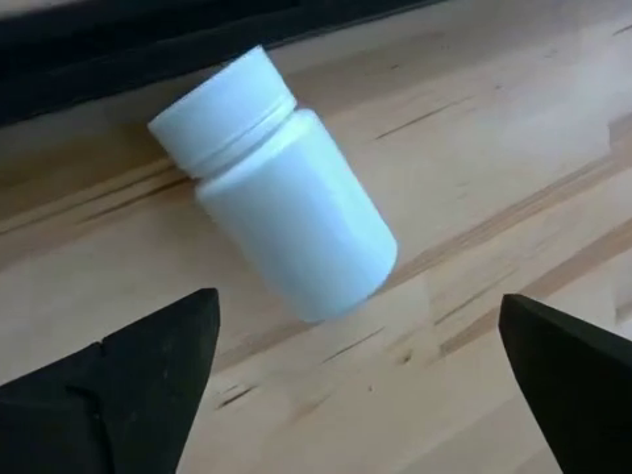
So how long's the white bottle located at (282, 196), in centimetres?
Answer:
6.9 centimetres
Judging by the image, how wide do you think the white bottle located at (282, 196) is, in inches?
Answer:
1.5 inches
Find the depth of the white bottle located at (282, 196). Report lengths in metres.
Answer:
0.108 metres
